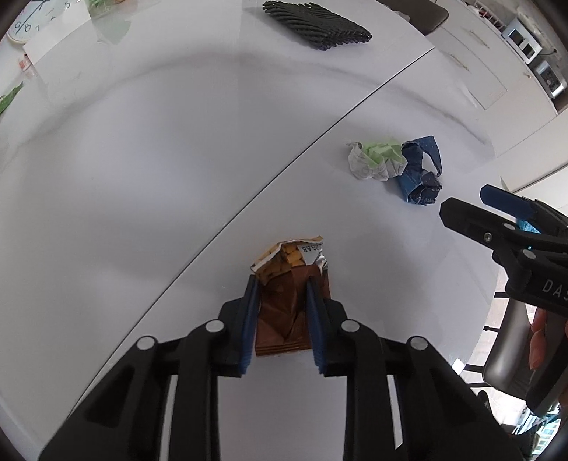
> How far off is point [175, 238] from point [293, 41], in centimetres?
24 cm
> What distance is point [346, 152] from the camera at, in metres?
0.16 m
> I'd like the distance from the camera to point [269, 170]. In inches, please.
6 in
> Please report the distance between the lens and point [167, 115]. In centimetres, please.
15 cm
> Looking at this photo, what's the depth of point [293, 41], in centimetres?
19 cm
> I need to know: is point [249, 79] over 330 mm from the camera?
nope
